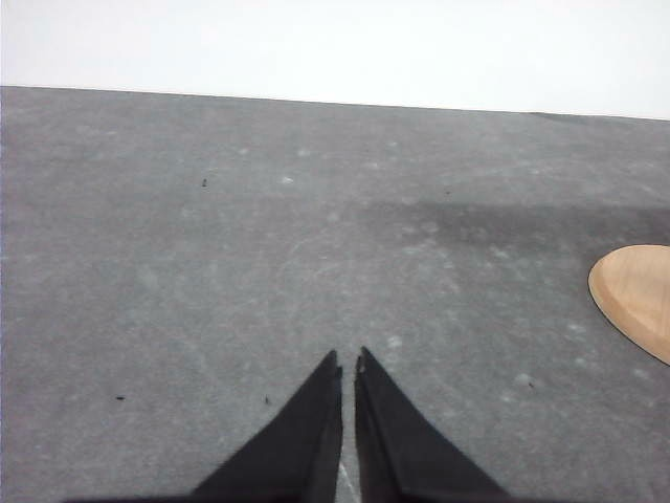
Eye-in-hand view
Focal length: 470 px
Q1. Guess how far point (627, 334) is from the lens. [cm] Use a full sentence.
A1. Relative to the camera, point (627, 334) sits at a depth of 31.4 centimetres.

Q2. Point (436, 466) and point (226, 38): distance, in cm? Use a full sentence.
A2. A straight line from point (436, 466) to point (226, 38) would be 67.4 centimetres long.

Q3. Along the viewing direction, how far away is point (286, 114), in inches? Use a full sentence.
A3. The distance from the camera to point (286, 114) is 25.1 inches.

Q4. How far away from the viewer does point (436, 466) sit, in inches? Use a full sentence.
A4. The camera is separated from point (436, 466) by 3.0 inches.

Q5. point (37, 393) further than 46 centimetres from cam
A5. no

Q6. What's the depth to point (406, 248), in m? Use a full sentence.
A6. In this image, the depth of point (406, 248) is roughly 0.381 metres.

